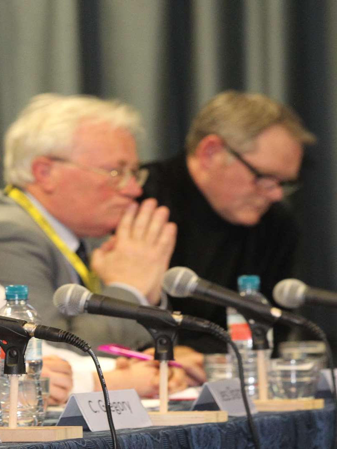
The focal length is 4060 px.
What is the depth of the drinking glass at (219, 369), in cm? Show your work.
Opposite edges: (204, 367), (234, 367)
Physical size across the view ~ 4.5 cm
Apparent size = 234 - 204 = 30 px
Depth = focal length * physical size / apparent size = 4060 * 4.5 / 30 = 609.0 cm
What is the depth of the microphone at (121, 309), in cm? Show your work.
Opposite edges: (52, 300), (213, 323)
Physical size across the view ~ 22.2 cm
Apparent size = sqrt((213 - 52)**2 + (323 - 300)**2) = 163 px
Depth = focal length * physical size / apparent size = 4060 * 22.2 / 163 = 553.0 cm
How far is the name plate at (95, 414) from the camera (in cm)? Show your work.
Opposite edges: (57, 423), (149, 415)
Physical size across the view ~ 12.4 cm
Apparent size = sqrt((149 - 57)**2 + (423 - 415)**2) = 92 px
Depth = focal length * physical size / apparent size = 4060 * 12.4 / 92 = 547.2 cm
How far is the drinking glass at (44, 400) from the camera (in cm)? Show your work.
Opposite edges: (44, 377), (42, 425)
Physical size across the view ~ 6.7 cm
Apparent size = sqrt((44 - 42)**2 + (425 - 377)**2) = 48 px
Depth = focal length * physical size / apparent size = 4060 * 6.7 / 48 = 566.7 cm
